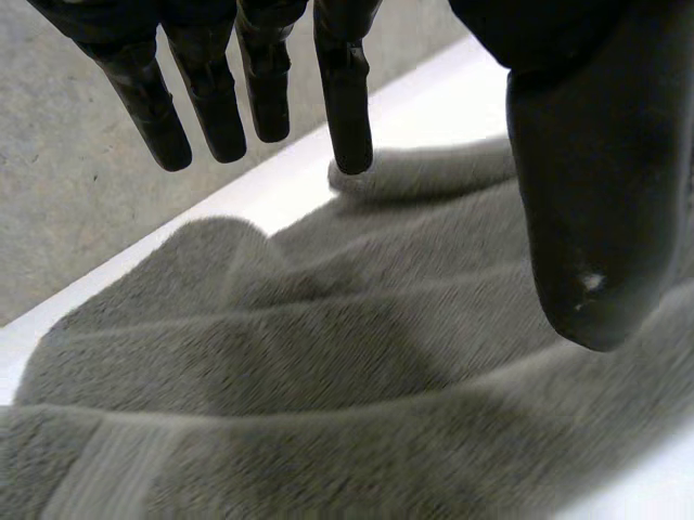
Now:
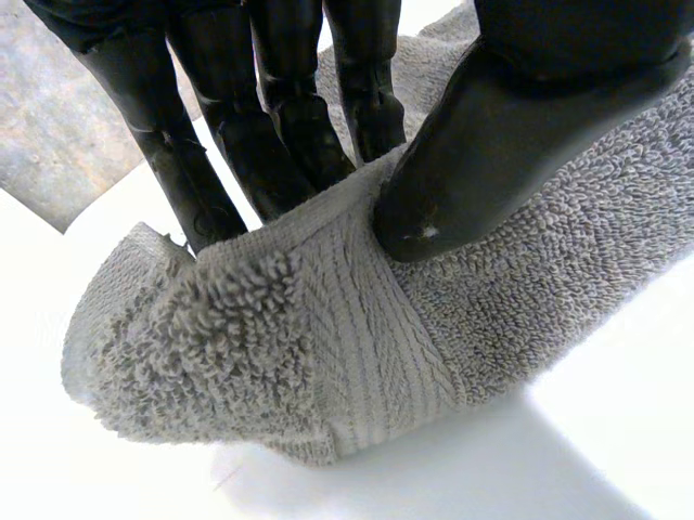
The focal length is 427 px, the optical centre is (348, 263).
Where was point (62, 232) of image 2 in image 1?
out of view
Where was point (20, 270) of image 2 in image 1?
out of view
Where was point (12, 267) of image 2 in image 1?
out of view
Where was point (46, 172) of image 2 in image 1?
out of view
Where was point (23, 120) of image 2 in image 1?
out of view
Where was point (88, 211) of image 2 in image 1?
out of view
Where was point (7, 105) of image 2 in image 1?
out of view
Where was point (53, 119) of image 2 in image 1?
out of view
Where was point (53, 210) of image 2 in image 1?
out of view
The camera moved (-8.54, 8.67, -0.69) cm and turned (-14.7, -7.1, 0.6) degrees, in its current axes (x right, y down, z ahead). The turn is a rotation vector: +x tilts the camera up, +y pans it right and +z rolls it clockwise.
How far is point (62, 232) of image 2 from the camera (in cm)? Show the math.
Match in image 1: out of view, so can't triangulate
Estimated depth: about 58.2 cm
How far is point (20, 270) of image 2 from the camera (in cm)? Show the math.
Match in image 1: out of view, so can't triangulate
Estimated depth: about 49.4 cm
